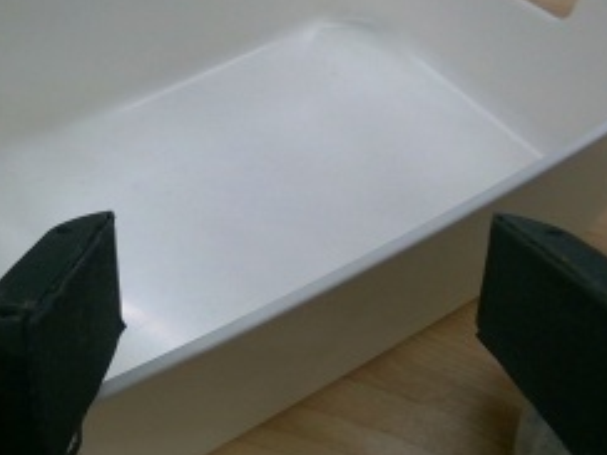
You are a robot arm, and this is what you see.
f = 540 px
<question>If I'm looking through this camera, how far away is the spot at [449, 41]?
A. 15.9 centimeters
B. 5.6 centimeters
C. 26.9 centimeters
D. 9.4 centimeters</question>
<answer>C</answer>
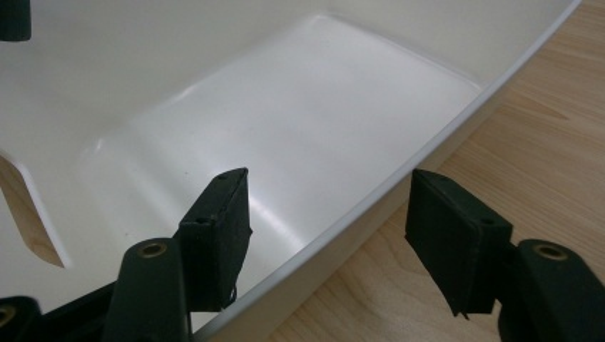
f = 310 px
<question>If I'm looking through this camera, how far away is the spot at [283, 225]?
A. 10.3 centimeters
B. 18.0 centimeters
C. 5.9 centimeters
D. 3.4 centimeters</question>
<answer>B</answer>
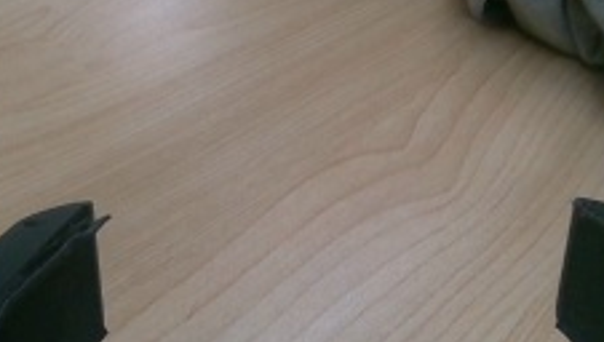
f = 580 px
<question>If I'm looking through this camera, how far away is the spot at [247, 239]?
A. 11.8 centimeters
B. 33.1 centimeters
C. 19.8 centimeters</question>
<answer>C</answer>
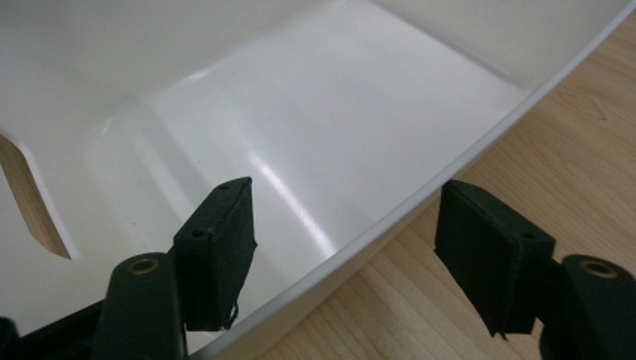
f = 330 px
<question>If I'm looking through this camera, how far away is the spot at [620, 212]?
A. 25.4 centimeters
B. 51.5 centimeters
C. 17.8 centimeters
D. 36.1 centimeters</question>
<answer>C</answer>
